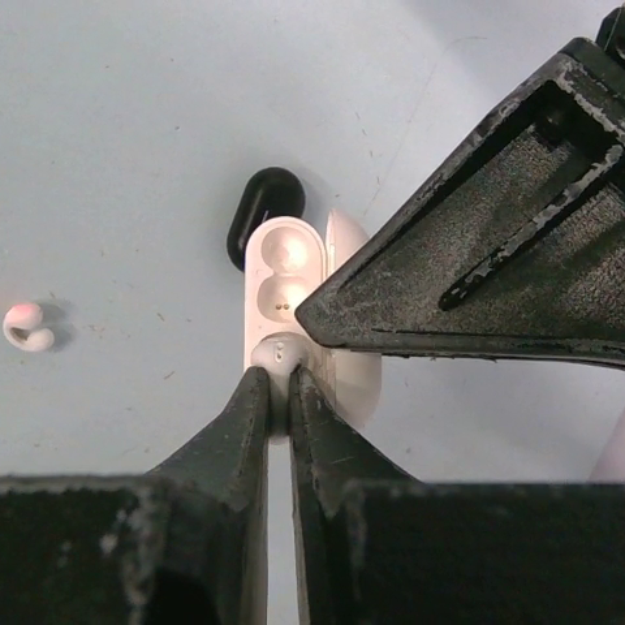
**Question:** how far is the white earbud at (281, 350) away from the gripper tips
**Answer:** roughly 1.1 centimeters

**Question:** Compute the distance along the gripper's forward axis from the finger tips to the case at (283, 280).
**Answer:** About 2.9 centimeters.

